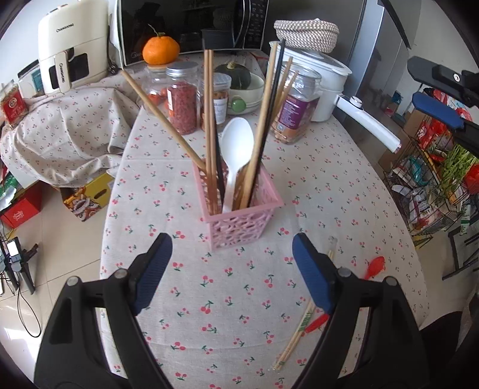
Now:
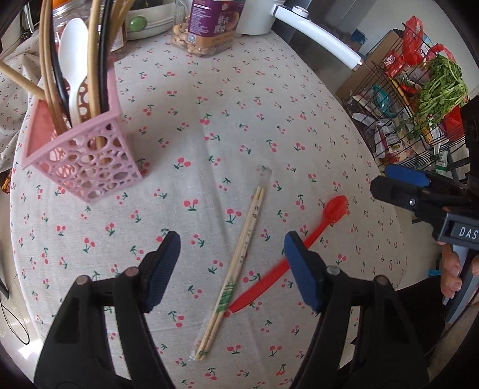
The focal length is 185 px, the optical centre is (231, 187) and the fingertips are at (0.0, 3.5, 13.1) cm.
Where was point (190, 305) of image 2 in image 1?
[280, 327]
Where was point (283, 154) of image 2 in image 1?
[344, 228]
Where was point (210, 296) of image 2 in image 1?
[294, 321]
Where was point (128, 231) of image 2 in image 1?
[244, 274]
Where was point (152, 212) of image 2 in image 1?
[262, 263]
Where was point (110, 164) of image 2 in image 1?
[250, 228]
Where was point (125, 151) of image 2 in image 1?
[264, 222]
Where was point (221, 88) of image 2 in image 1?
[304, 174]
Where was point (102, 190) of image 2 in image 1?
[228, 243]
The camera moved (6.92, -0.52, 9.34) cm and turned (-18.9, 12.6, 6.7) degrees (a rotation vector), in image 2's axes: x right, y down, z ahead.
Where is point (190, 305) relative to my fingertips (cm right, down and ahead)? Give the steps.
In image 1: (280, 327)
Lens distortion: too large to triangulate
Depth ~ 13.9 cm
Right of the camera ~ -3.7 cm
Down from the camera ~ 10.6 cm
From the fingertips = (right, down, depth) - fingertips = (-3.7, 10.6, 13.9) - (0.0, 3.5, 13.1) = (-3.7, 7.1, 0.8) cm
If I closed now, would that point be between the fingertips? no
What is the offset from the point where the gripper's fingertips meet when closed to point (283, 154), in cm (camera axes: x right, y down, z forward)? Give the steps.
In image 1: (344, 228)
Lens distortion: too large to triangulate
Depth ~ 21.7 cm
Right of the camera ~ 6.3 cm
Down from the camera ~ -4.1 cm
From the fingertips = (right, down, depth) - fingertips = (6.3, -4.1, 21.7) - (0.0, 3.5, 13.1) = (6.3, -7.6, 8.6) cm
If I closed now, would that point be between the fingertips? no
